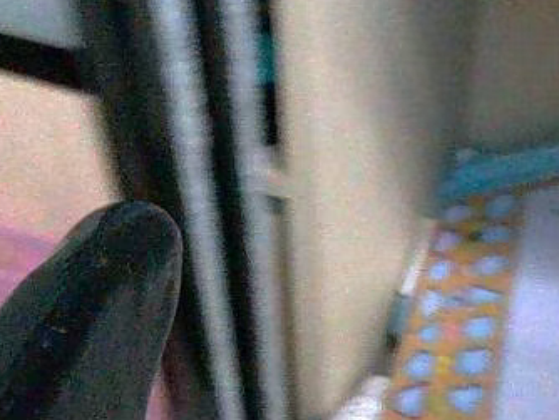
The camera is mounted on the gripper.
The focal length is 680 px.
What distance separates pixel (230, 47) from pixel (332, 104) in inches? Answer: 6.3 inches or so.
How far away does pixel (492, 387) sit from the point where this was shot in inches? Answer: It's 22.7 inches away.
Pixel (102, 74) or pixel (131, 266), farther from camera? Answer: Probably pixel (102, 74).
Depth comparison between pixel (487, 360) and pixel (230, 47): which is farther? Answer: Pixel (487, 360), it's more distant.
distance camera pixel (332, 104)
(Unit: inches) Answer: I'd estimate 18.0 inches.
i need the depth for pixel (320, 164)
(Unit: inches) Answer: 18.5 inches from the camera.
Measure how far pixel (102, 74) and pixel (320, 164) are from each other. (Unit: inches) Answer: Estimated: 7.9 inches.
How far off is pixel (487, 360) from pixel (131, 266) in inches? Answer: Close to 22.5 inches.
